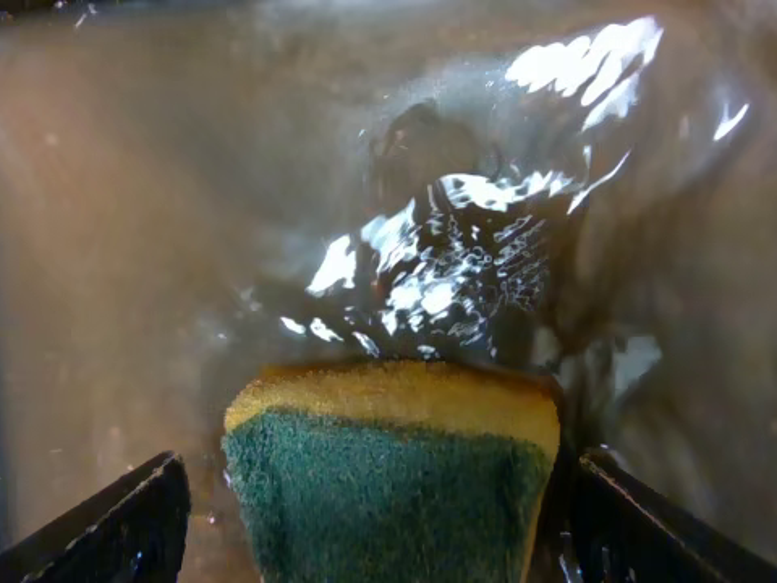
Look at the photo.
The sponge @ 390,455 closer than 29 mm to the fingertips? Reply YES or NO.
YES.
